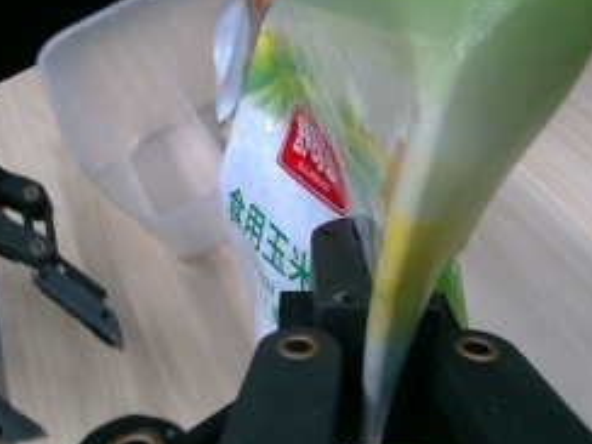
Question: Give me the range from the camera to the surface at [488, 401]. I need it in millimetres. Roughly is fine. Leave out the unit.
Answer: 60

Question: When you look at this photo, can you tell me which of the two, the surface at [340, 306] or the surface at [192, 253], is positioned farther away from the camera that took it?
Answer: surface at [192, 253]

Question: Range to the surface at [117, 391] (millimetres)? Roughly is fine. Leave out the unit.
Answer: 281

